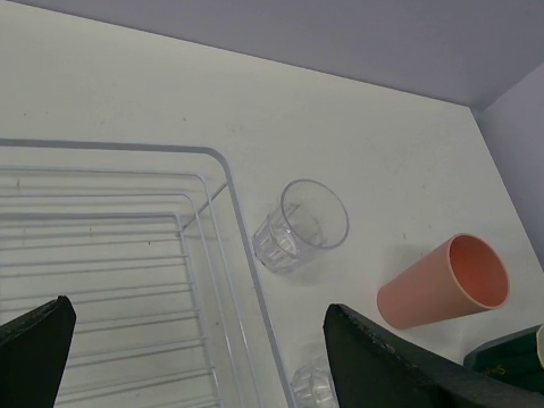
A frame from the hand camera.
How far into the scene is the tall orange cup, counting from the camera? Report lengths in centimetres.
about 47.2 cm
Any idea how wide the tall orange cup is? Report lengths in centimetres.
about 7.9 cm
